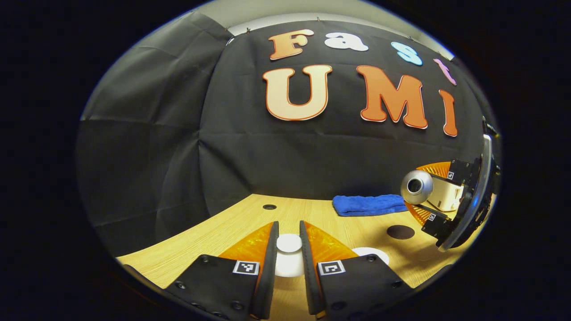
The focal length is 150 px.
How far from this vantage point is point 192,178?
0.563 meters

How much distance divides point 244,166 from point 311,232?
609 millimetres

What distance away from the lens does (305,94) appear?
1.853ft

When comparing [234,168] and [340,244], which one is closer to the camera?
[340,244]

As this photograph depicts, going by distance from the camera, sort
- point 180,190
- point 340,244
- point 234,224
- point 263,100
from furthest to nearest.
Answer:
point 263,100 → point 180,190 → point 234,224 → point 340,244

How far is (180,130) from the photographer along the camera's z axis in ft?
1.555

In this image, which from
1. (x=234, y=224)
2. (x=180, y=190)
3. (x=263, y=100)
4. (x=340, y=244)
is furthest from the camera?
(x=263, y=100)

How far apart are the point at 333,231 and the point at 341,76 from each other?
0.695 m

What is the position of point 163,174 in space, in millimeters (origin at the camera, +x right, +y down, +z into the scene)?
(-471, 50, 398)

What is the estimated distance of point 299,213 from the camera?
50.4cm

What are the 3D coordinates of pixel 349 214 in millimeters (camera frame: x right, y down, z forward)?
(227, 210, 445)

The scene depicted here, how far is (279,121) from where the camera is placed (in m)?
0.611

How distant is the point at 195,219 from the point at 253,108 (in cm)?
68.2

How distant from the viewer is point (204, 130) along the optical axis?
0.616 meters

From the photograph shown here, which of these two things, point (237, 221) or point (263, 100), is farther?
point (263, 100)

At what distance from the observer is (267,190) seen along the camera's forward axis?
0.694 m

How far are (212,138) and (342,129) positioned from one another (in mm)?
606

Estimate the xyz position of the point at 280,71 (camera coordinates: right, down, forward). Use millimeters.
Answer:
(-28, -515, 568)

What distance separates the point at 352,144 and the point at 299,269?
1.886 feet

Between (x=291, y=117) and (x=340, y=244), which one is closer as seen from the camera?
(x=340, y=244)

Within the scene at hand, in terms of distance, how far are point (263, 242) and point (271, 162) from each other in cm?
56.4

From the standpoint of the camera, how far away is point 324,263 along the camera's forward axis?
2.52 inches

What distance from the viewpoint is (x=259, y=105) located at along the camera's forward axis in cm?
62.1
